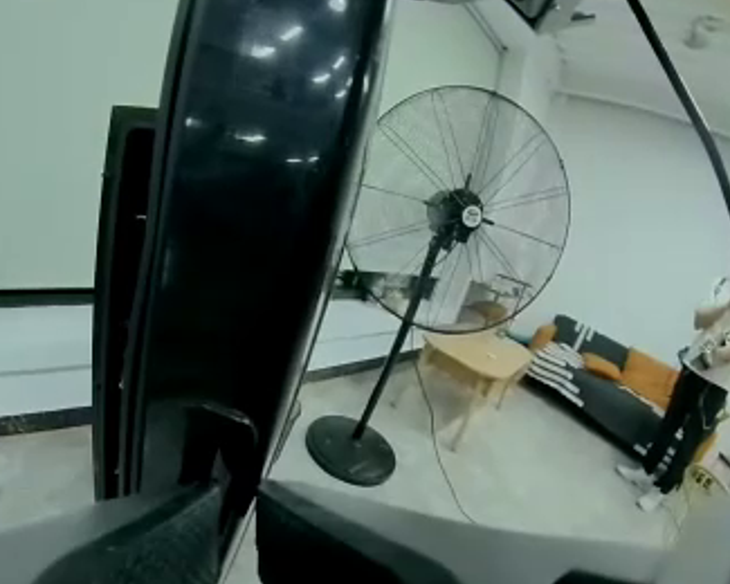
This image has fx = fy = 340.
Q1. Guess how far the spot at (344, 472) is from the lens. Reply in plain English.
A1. That's 1.30 m.

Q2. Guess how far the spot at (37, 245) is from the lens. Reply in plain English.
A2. That's 0.76 m.

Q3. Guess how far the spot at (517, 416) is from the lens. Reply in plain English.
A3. That's 2.43 m.

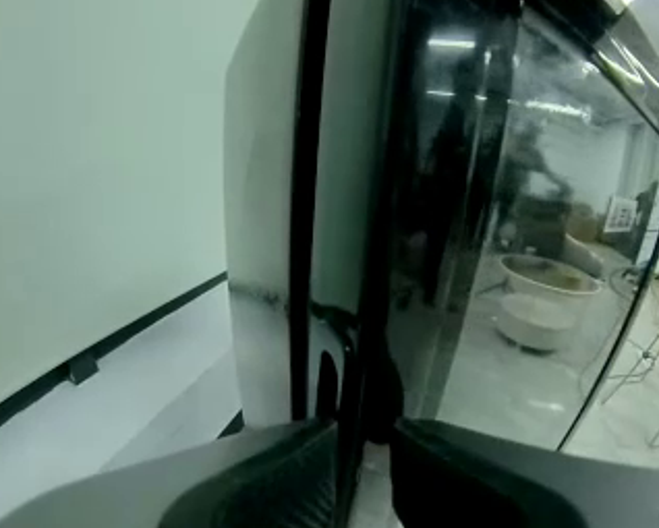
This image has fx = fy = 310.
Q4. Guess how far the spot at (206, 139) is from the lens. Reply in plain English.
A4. That's 0.92 m.

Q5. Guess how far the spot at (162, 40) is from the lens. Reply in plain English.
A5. That's 0.66 m.

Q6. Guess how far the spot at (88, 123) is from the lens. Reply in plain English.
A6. That's 0.56 m.

